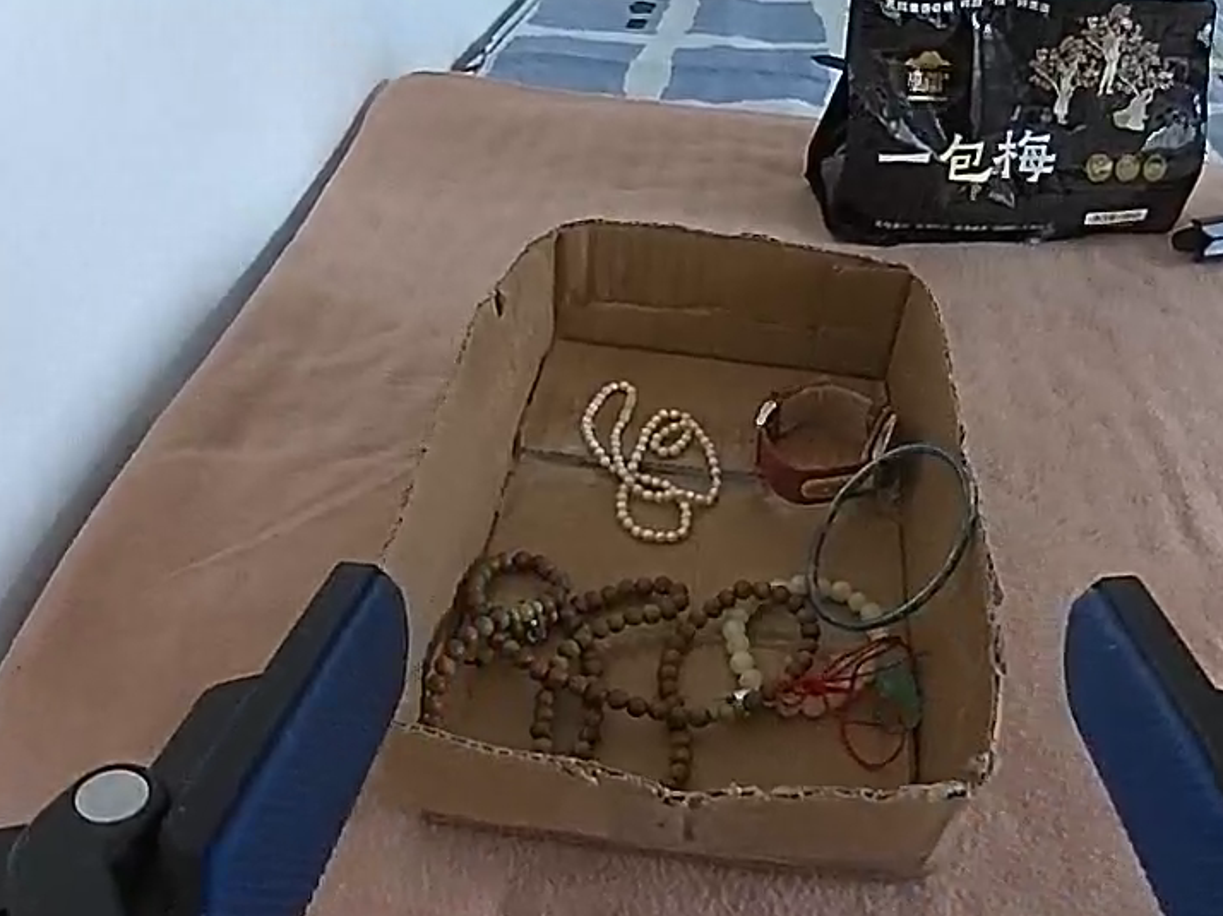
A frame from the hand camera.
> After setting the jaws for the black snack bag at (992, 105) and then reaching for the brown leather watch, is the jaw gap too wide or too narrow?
too wide
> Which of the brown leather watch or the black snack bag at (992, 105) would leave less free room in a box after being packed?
the black snack bag
